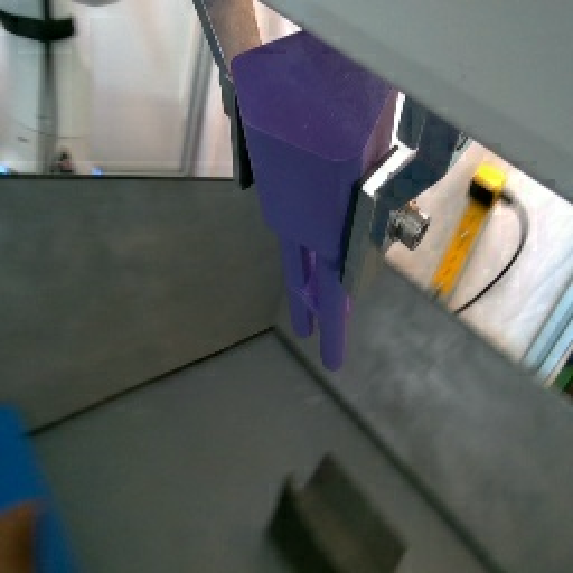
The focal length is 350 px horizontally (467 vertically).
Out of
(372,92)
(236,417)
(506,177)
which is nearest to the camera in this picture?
(372,92)

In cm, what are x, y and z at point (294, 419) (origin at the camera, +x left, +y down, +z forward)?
(-2.1, 14.4, 51.6)

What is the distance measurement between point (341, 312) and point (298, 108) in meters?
0.079

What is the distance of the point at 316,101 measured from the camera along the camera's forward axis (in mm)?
114

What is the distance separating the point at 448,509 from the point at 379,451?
0.349ft

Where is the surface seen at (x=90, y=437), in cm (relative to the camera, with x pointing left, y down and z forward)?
(21.3, 12.6, 39.1)

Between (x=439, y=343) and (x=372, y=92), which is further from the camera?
(x=439, y=343)

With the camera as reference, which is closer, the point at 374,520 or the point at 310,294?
the point at 310,294

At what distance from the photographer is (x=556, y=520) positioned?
451 millimetres

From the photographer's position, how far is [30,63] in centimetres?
47.5

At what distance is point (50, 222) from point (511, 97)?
0.456 meters

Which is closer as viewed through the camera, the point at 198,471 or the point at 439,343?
the point at 198,471

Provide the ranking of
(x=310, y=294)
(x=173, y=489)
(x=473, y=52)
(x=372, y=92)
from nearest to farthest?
(x=473, y=52) → (x=372, y=92) → (x=310, y=294) → (x=173, y=489)

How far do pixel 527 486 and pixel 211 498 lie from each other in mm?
420

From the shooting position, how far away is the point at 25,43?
46.4cm

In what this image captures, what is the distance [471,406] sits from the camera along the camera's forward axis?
0.520 meters

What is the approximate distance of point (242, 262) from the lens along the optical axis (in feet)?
1.992

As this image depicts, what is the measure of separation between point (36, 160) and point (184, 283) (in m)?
0.268

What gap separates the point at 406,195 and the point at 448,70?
3.9 cm

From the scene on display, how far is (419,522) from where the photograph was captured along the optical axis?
0.464m

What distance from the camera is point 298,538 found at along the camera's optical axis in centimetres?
35.1

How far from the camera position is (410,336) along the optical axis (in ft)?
1.896

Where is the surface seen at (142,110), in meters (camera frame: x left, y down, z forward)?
(0.379, -0.368, 0.959)
